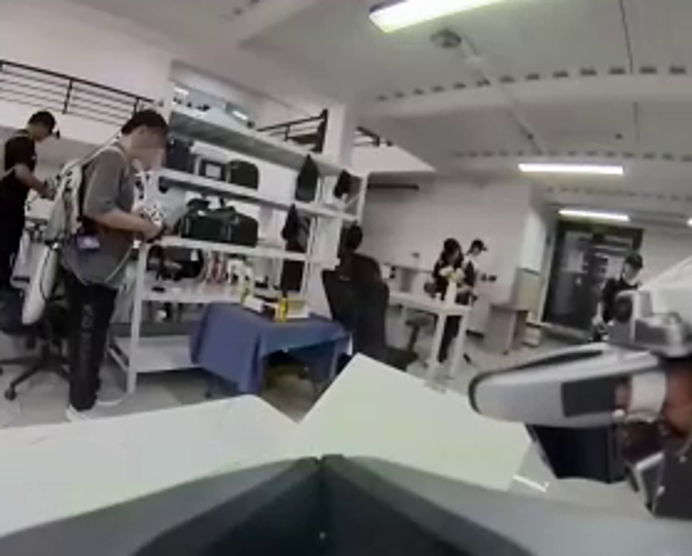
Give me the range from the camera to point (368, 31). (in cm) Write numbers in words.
Two hundred seventy-four centimetres

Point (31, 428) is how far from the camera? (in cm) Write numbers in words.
Forty-seven centimetres

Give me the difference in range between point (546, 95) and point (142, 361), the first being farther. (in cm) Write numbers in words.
Seventy-seven centimetres

